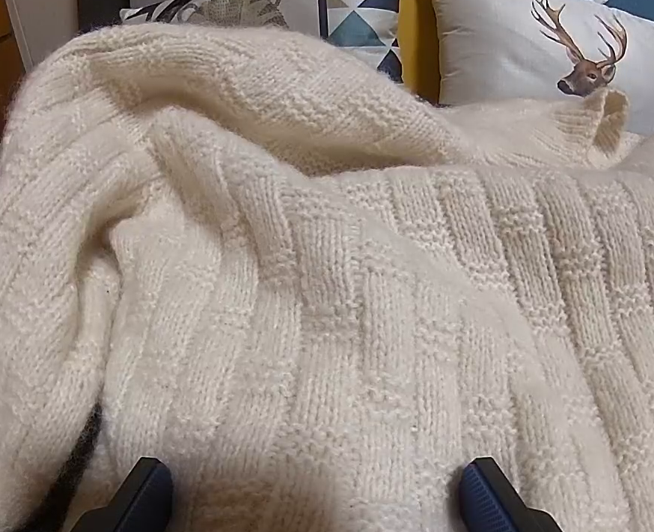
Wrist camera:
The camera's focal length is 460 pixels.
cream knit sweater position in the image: x=396, y=310
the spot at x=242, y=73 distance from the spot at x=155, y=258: 3.0 in
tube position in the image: not in the image
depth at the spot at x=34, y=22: 39.2 in
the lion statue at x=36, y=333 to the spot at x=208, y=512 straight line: no lion statue in this image
